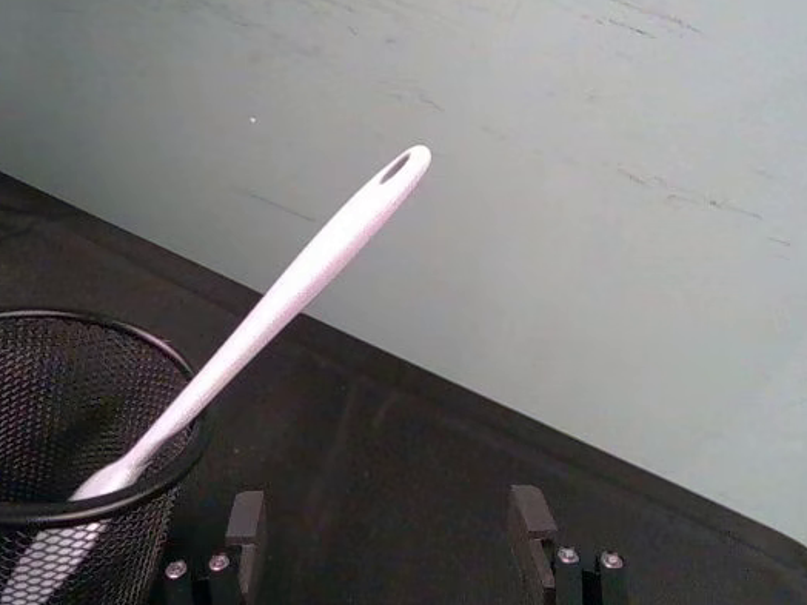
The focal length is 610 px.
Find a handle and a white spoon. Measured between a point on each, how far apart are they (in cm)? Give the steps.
Handle: pixel (379, 199), depth ≈ 16.4 cm
White spoon: pixel (54, 554), depth ≈ 14.5 cm
Offset in the image plane ≈ 11.9 cm
Depth offset = 16.4 − 14.5 = 1.9 cm
Distance = √(offset in the image plane² + depth offset²) = √(11.9² + 1.9²) = 12.1 cm
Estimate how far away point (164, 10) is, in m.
0.722
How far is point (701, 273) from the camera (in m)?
0.646
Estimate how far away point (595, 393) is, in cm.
73.2
